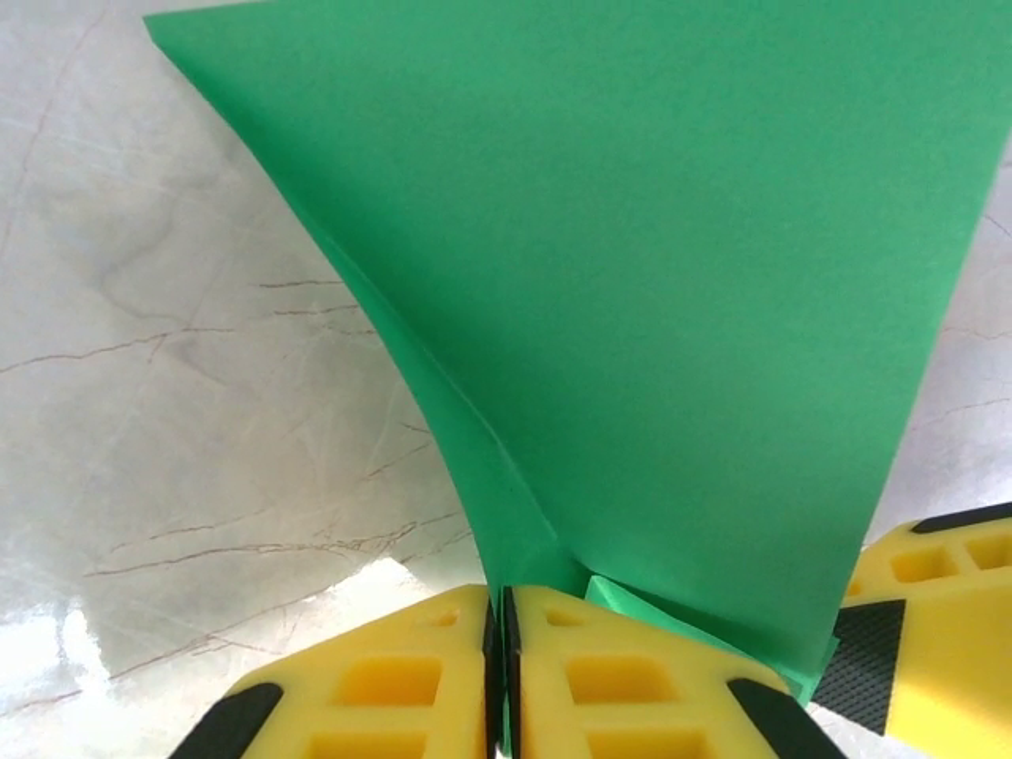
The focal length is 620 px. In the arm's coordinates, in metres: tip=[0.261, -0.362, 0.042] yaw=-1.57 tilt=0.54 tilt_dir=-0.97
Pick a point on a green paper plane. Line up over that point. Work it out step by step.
Green paper plane: pixel (633, 285)
Spot straight below the gripper: (444, 554)
Gap right in the picture ≈ 0.013 m
Gap up in the picture ≈ 0.048 m
Picture right, in the arm's axes = (cos(yaw), sin(yaw)) = (cos(-1.57), sin(-1.57)) = (0.001, -1.000)
Picture up, in the arm's axes = (-sin(yaw), cos(yaw)) = (1.000, 0.001)
Move = gap right × picture right + gap up × picture up = 0.013 × (0.001, -1.000) + 0.048 × (1.000, 0.001) = (0.048, -0.013) m
Target = tip + move = (0.261, -0.362) + (0.048, -0.013) = (0.309, -0.375) m
Distance to move = √(0.048² + (-0.013)²) = 0.050 m
Lined up to begin with (within 0.02 m)? 0.050 ≥ 0.02, so no
